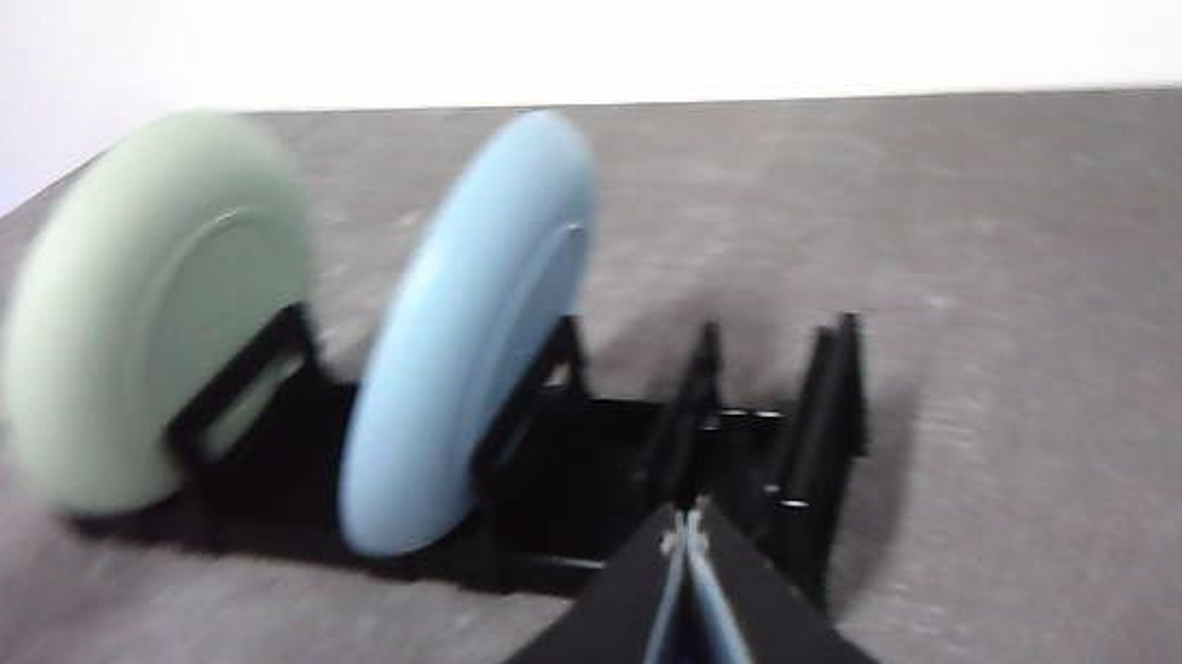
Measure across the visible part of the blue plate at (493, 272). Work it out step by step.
True span ~ 18.7 cm
Edges: (358, 551), (570, 126)
Span in pixels = sqrt((570 - 358)**2 + (551 - 126)**2) = 475 px
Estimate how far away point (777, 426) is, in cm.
47.2
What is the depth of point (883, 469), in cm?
45.7
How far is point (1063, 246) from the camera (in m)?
0.567
